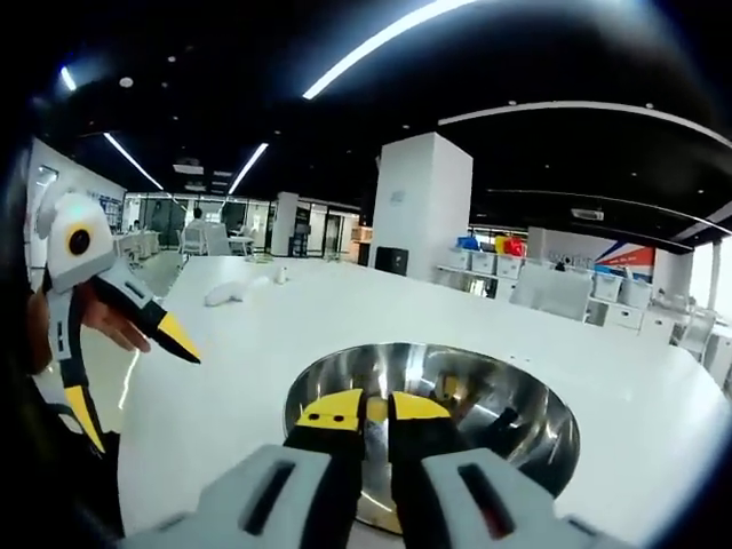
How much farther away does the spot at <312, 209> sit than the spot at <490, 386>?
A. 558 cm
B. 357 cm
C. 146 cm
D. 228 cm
A. 558 cm
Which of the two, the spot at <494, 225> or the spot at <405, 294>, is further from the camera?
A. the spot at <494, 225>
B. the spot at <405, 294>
A. the spot at <494, 225>
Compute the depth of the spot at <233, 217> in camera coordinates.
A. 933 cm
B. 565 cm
B. 565 cm
